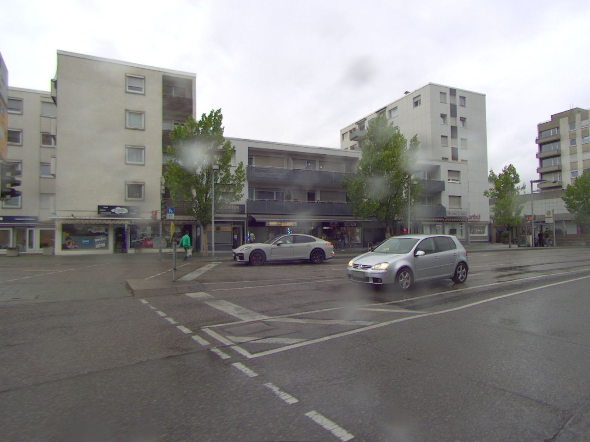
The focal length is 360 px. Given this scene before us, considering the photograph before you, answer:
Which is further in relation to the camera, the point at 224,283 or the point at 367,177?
the point at 367,177

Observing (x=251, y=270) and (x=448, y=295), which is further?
(x=251, y=270)

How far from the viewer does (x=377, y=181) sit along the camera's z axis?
1122 inches

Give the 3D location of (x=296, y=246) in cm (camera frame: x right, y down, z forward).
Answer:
(7, 116, 1727)

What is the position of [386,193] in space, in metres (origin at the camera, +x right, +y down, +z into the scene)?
(7.38, -2.14, 29.45)

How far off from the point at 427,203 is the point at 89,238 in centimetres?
3385

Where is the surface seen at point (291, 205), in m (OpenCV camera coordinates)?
(-0.29, -1.32, 31.80)

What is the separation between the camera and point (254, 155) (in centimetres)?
3230

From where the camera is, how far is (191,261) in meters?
17.6

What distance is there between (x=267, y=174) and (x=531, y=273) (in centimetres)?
2191

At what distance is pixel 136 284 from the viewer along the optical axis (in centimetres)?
919

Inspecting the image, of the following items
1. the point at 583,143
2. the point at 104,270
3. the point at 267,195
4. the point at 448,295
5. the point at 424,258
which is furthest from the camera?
the point at 583,143

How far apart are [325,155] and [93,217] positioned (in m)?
20.6

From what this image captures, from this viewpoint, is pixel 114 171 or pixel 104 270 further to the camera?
pixel 114 171

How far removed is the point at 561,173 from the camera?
2883 inches

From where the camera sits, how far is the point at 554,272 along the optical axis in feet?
40.9

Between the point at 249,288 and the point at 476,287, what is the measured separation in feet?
19.9

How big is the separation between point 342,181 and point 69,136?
21224 mm

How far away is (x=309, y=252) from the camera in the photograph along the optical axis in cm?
1762

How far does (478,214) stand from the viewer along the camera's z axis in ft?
163

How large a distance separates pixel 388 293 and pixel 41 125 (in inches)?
1452

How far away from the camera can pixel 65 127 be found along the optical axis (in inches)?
1043

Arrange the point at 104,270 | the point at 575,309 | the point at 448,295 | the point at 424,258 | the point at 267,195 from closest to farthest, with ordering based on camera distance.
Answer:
the point at 575,309
the point at 448,295
the point at 424,258
the point at 104,270
the point at 267,195
